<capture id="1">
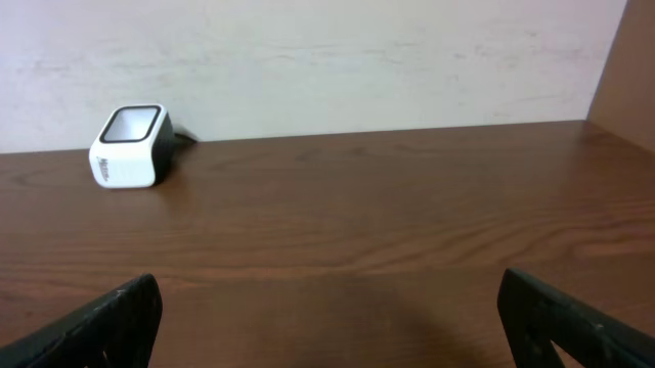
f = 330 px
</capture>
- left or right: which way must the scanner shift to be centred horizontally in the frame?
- Right
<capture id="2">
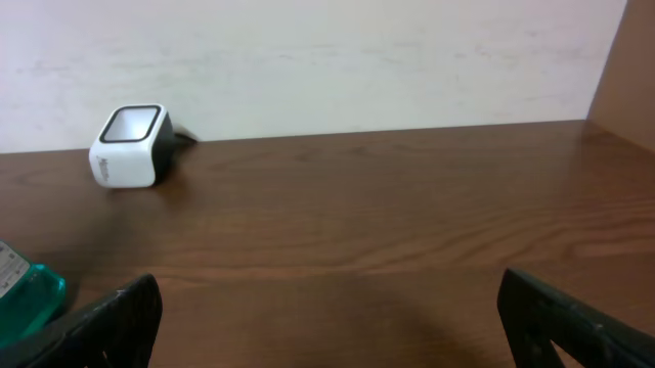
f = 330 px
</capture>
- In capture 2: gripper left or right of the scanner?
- Right
